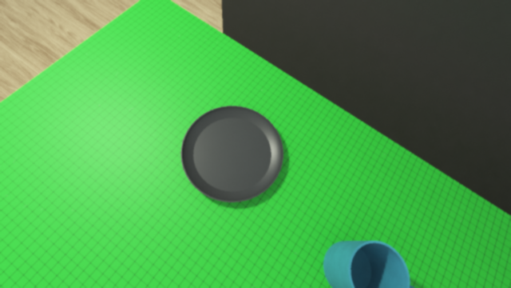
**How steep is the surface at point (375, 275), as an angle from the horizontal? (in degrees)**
90°.

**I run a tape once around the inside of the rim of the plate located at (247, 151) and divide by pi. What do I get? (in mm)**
192 mm.

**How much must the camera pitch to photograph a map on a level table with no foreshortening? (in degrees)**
22°.

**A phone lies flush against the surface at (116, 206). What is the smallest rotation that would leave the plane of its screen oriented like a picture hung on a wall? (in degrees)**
90°.

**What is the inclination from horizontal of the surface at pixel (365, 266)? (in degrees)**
0°.

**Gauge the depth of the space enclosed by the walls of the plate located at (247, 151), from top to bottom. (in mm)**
14 mm.

